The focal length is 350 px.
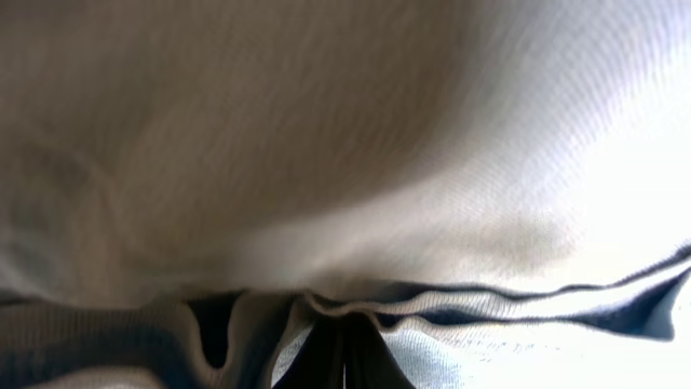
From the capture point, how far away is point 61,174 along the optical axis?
7.6 cm

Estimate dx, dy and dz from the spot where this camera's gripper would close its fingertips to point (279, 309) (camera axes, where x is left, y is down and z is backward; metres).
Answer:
(0.018, -0.002, -0.001)

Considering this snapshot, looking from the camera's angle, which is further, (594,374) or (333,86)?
(594,374)

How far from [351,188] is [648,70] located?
6.8cm

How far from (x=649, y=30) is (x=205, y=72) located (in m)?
0.09

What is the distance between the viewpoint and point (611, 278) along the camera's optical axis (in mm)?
104

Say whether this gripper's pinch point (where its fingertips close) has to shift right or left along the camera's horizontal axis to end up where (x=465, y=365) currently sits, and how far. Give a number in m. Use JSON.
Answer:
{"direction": "right", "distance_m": 0.040}

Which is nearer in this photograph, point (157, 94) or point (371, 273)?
point (157, 94)

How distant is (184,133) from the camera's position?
2.94 inches

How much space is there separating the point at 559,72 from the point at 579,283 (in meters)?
0.07

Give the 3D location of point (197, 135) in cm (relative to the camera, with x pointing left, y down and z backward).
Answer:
(3.2, -1.3, -7.5)

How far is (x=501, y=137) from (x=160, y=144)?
7.6 cm

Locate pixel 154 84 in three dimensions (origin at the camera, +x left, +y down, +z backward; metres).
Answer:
(0.038, -0.022, -0.069)

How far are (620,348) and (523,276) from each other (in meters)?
0.06

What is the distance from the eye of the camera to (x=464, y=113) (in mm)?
76

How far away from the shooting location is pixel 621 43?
7.1 cm

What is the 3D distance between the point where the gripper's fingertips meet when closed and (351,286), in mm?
9

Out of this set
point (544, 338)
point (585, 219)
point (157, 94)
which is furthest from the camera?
point (544, 338)

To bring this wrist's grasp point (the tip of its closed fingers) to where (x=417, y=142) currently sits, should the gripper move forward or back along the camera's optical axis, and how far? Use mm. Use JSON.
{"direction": "back", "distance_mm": 17}

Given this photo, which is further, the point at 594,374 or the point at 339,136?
the point at 594,374

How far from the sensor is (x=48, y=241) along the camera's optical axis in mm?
82

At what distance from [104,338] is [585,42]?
135mm

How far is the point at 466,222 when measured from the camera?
0.298 feet

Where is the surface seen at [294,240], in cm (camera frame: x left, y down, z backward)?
(1.3, 1.1, -8.7)

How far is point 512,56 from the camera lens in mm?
71

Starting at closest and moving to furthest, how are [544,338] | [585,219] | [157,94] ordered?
1. [157,94]
2. [585,219]
3. [544,338]

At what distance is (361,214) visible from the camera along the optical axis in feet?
0.28
